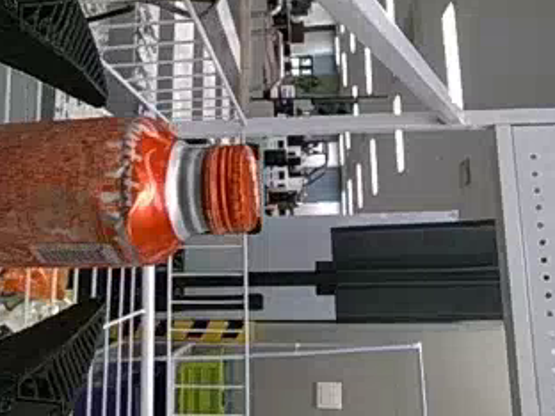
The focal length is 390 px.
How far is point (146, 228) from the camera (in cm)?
14.4
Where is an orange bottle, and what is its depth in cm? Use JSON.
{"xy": [80, 192], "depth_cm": 14.0}
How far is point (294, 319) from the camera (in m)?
2.013
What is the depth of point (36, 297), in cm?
38.4
